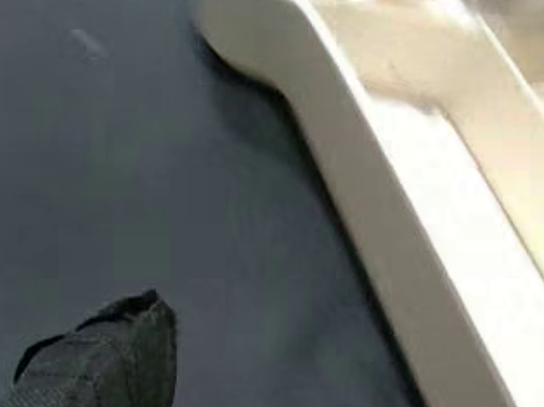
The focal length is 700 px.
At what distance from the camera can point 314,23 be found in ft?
0.567

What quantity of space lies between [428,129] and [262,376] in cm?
9.8

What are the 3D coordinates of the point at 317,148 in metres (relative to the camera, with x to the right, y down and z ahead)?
(0.012, -0.014, 0.177)

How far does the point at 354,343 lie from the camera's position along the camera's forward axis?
0.158 metres

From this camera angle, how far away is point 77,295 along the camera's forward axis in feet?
0.493

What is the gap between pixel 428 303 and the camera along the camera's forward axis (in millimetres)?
145

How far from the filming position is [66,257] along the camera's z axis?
155 millimetres

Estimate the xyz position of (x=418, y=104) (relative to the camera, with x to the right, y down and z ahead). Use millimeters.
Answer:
(44, -30, 211)

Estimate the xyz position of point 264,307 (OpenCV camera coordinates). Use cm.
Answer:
(-0.1, 2.4, 15.9)

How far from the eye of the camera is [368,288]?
6.66 inches

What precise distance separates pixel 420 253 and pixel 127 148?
0.250 feet

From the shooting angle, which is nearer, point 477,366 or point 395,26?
point 477,366

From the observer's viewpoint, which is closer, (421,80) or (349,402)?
(349,402)

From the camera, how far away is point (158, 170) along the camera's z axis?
0.571 feet

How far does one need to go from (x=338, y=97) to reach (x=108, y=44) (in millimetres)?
67

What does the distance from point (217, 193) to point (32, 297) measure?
0.049 m

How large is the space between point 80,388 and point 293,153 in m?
0.121

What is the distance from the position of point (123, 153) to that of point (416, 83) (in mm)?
87

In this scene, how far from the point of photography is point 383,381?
0.154m

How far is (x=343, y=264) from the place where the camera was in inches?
6.76
